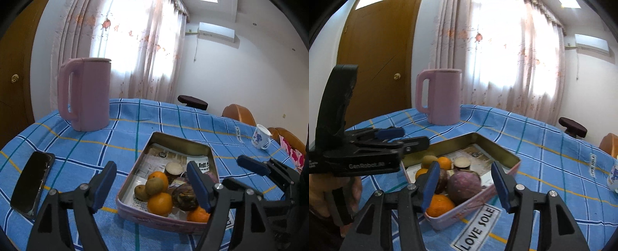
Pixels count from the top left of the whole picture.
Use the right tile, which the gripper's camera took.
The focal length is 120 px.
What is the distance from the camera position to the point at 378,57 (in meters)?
0.656

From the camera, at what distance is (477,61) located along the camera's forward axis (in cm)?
97.1

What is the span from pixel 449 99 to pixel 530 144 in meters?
0.323

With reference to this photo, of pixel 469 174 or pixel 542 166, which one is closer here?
pixel 469 174

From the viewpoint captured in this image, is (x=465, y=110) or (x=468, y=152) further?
(x=465, y=110)

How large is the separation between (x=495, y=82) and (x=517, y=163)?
117.5cm

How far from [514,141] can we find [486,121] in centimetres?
14.1

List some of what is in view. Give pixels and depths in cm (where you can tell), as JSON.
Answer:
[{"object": "open tin tray", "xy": [494, 146], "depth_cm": 27.1}, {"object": "pink kettle", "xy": [442, 97], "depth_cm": 41.1}, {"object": "dark stool", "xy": [572, 127]}]

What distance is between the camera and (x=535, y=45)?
3.478 ft

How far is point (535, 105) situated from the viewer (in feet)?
4.970

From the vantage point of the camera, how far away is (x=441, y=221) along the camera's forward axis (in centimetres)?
11.1

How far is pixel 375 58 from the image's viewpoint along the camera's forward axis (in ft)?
2.118

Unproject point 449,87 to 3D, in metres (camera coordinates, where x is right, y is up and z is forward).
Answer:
(-0.054, 0.164, 0.402)

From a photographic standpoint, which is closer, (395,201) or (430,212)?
(395,201)

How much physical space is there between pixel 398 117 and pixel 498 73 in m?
1.114

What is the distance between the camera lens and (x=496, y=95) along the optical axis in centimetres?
123.4

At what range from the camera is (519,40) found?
0.968 metres

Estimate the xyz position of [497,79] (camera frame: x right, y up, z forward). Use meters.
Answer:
(0.358, 0.586, 1.167)
